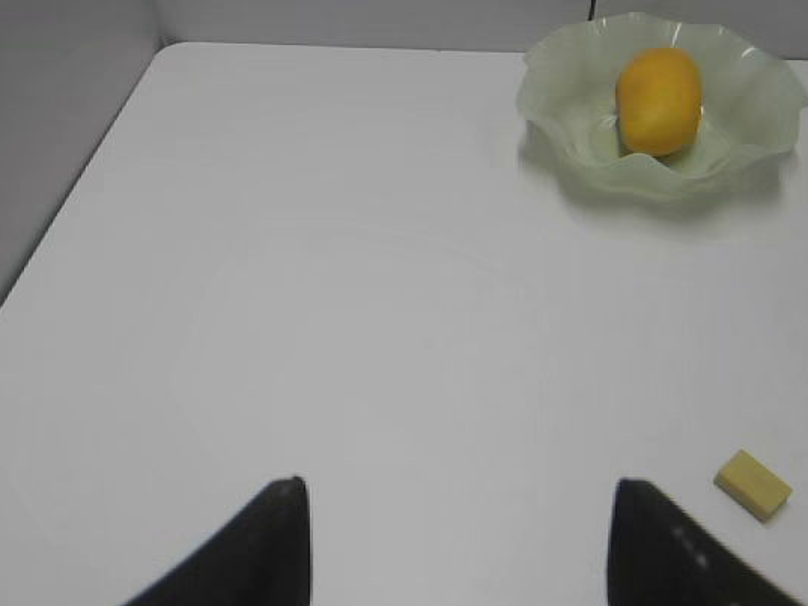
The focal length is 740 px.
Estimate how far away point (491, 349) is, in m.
0.45
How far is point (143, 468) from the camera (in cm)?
40.1
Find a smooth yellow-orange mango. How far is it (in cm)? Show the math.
Position in the image: (659, 98)
Edges: (616, 106), (701, 106)
Span in the image = 701 - 616 = 85 px
Physical span ~ 6.3 cm
Depth = focal length * physical span / span in the image = 740 * 6.3 / 85 = 54.8 cm
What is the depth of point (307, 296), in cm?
48.4
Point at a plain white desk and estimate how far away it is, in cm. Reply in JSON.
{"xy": [337, 301], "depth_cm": 48.1}
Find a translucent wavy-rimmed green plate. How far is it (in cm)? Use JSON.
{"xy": [561, 104], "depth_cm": 59.5}
